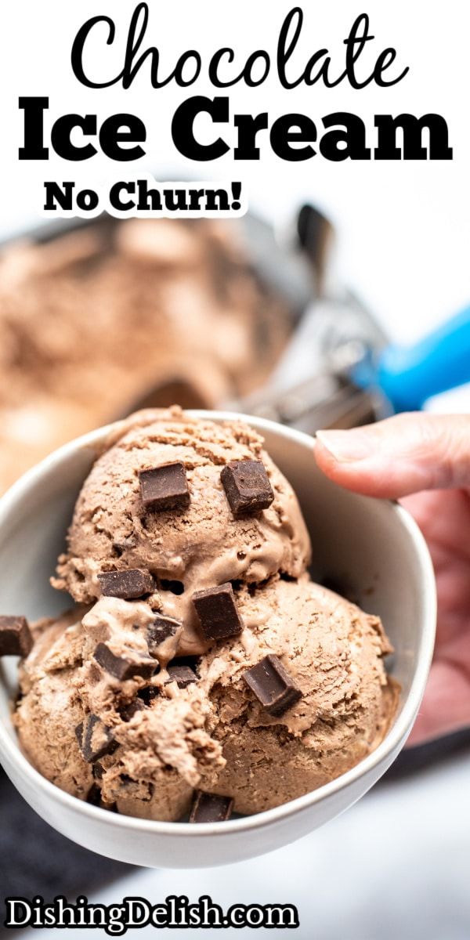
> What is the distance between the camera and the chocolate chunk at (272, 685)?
11.0 inches.
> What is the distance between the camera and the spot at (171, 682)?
11.0 inches.
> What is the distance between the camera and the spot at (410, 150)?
16.2 inches.
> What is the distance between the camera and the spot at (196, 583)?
11.4 inches.
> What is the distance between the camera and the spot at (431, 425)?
14.0 inches.
